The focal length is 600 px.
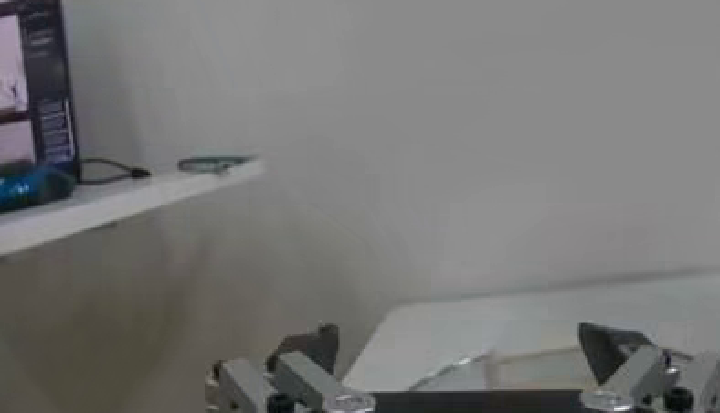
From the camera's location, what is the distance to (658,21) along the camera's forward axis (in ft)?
1.98

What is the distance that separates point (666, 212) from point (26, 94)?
770mm

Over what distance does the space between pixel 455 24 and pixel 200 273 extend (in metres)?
0.48

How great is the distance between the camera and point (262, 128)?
2.556ft

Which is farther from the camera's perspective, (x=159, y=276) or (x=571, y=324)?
(x=159, y=276)

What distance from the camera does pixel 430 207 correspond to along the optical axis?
727 millimetres

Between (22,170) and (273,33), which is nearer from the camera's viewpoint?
(22,170)

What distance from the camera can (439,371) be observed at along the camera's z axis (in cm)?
53.9

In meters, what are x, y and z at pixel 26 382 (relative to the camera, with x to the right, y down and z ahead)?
(-0.510, 0.271, 0.990)

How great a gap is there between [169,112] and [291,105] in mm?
175

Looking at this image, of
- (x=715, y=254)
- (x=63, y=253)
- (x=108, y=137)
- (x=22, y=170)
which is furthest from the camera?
(x=63, y=253)

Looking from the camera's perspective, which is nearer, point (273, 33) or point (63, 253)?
point (273, 33)

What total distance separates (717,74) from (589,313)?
0.29 meters

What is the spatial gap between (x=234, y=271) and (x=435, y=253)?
0.915 ft

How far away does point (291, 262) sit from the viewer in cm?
80.3

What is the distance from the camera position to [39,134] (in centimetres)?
76.6

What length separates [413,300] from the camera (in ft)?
2.49

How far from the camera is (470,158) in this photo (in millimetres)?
700

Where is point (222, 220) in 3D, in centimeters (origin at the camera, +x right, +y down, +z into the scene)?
(-18.0, 1.8, 82.4)

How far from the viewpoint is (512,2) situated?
0.65 m

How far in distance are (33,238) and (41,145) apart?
42.2 centimetres

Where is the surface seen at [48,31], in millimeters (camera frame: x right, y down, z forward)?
(-370, -209, 757)

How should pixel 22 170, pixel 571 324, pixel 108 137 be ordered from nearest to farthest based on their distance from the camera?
pixel 22 170, pixel 571 324, pixel 108 137
